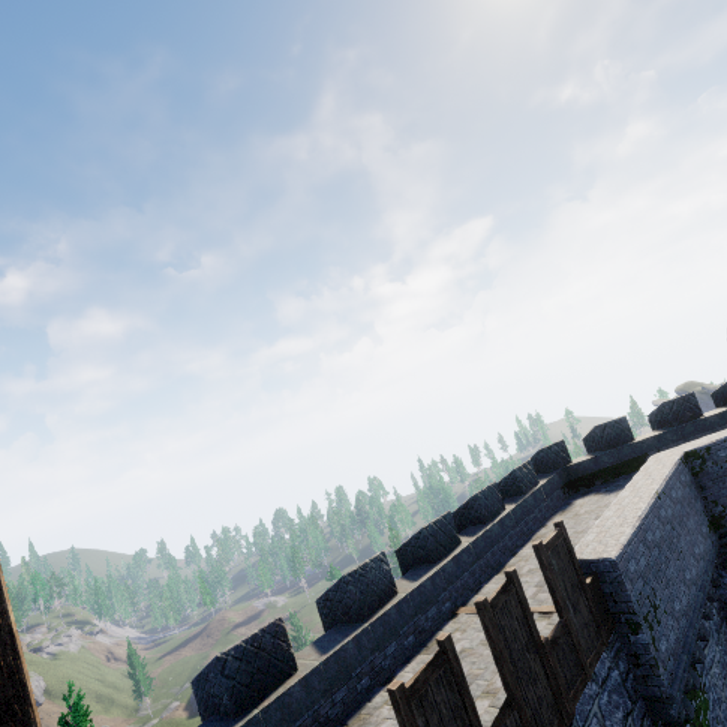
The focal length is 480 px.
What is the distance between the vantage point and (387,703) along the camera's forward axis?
8044 millimetres

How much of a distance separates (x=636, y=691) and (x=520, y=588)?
162 inches

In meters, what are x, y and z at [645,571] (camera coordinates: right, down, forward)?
(5.57, 4.16, 9.37)

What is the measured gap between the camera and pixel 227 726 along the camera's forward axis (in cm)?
687

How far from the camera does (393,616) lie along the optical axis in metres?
9.59

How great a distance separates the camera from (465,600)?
11409 millimetres

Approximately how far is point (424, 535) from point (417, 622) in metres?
2.18

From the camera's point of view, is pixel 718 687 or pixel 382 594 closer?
pixel 382 594

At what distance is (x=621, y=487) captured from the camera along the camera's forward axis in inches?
667

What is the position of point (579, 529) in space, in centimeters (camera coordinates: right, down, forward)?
(632, 493, 1392)

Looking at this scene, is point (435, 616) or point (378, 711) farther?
point (435, 616)

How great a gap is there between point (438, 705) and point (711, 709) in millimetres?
10026

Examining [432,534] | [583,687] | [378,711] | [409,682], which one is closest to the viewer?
[409,682]

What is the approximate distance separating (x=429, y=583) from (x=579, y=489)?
10240mm

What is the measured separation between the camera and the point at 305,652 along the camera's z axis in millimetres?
8687

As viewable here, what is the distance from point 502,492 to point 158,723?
82.4 meters

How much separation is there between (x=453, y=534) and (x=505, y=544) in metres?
2.19

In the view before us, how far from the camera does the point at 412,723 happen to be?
15.1 ft

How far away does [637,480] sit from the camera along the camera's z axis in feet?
43.3

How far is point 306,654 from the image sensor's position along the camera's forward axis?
860 cm

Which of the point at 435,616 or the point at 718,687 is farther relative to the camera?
the point at 718,687

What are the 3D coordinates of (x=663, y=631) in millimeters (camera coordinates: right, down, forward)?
(5723, 5158, 8980)

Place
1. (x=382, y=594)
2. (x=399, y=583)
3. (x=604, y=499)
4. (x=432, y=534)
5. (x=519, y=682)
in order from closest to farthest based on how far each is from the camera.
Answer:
(x=519, y=682) < (x=382, y=594) < (x=399, y=583) < (x=432, y=534) < (x=604, y=499)
